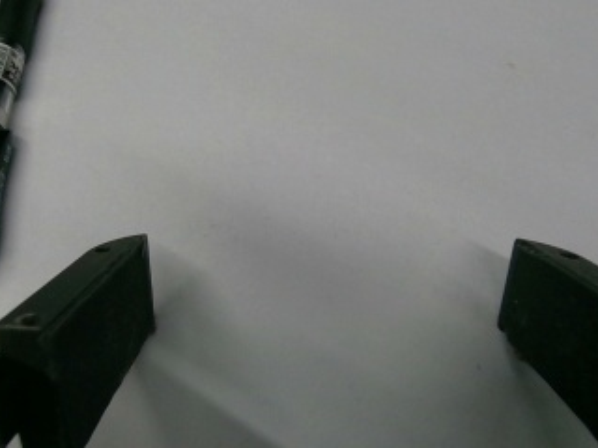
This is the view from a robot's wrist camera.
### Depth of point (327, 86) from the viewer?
13.6 cm

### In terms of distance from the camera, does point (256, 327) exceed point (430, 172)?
no

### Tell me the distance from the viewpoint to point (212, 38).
14.6 cm

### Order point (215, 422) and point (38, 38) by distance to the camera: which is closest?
point (215, 422)

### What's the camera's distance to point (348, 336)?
9.7 cm

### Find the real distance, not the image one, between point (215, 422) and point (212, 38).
12.6 cm

